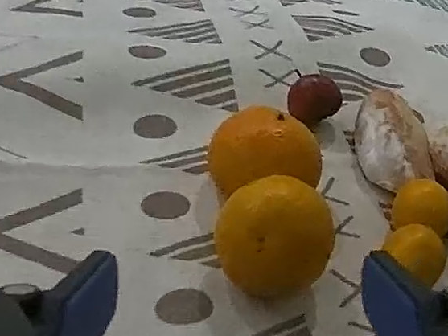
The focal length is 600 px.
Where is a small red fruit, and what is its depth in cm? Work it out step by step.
Position in the image: (312, 97)
Opposite edges: (296, 81), (331, 116)
Size in the image = sqrt((331 - 296)**2 + (116 - 81)**2) = 49 px
Actual size ~ 2.3 cm
Depth = focal length * actual size / size in the image = 600 * 2.3 / 49 = 28.2 cm
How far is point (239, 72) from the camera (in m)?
0.294
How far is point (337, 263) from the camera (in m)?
0.214
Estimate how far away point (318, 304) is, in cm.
19.8
